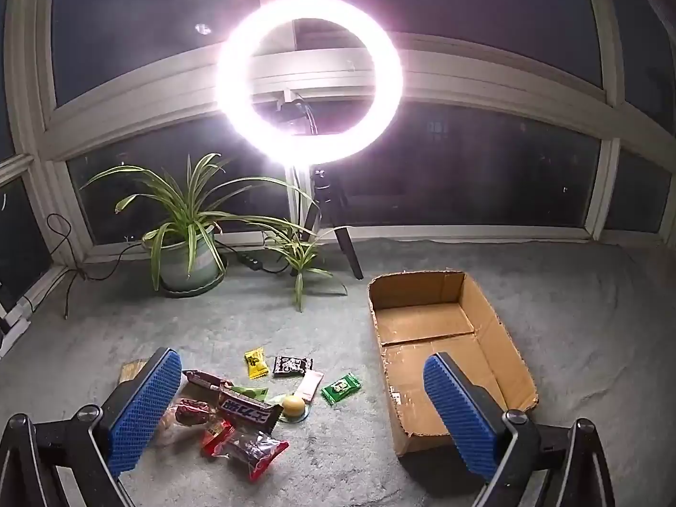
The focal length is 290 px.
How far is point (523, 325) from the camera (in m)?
0.382
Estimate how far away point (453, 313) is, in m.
0.426
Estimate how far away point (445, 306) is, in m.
0.441
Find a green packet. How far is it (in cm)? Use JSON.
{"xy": [340, 388], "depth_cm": 34.9}
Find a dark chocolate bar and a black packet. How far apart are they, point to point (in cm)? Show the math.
Dark chocolate bar: pixel (246, 411), depth ≈ 30.0 cm
Black packet: pixel (292, 366), depth ≈ 38.2 cm
Gap across the image ≈ 5.9 cm
Depth gap = 38.2 − 30.0 = 8.2 cm
Total distance = √(gap across the image² + depth gap²) = √(5.9² + 8.2²) = 10.1 cm
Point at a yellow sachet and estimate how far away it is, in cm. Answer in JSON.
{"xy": [256, 364], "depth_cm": 39.0}
